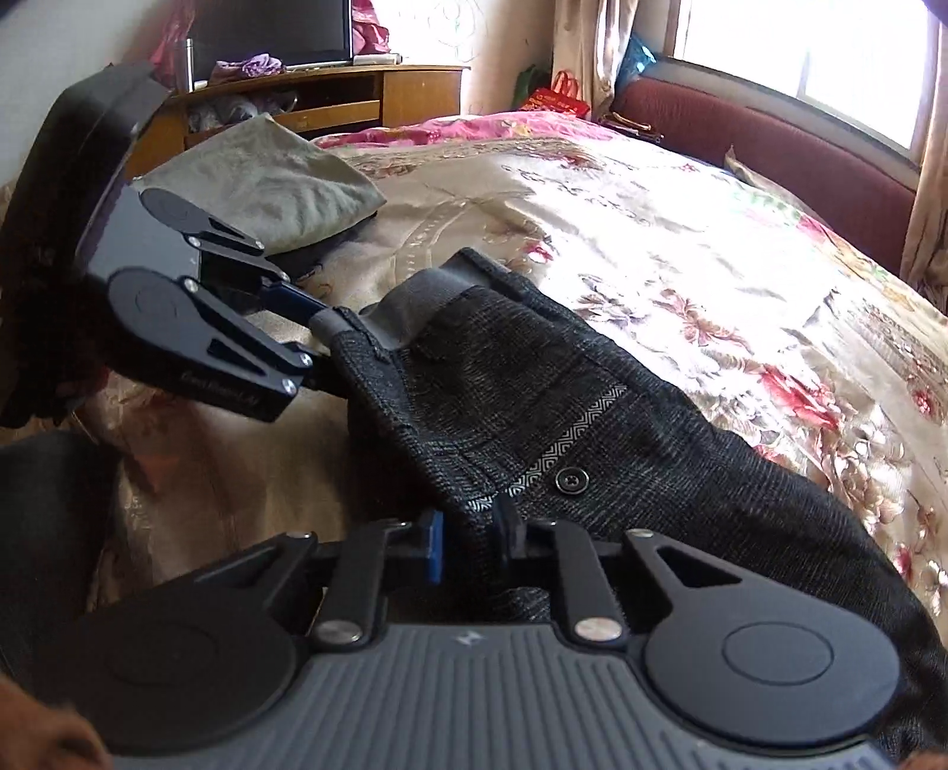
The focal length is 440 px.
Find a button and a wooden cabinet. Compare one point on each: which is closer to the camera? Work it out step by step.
Button: pixel (570, 479), depth ≈ 18.3 cm
Wooden cabinet: pixel (367, 101), depth ≈ 115.9 cm
Comparison: 18.3 < 115.9
Closer: button
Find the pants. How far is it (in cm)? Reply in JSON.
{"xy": [592, 426], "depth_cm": 19.8}
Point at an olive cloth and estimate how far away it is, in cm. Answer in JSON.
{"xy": [266, 177], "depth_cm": 34.8}
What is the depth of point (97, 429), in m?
0.197
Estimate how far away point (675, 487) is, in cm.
17.4
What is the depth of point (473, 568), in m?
0.137
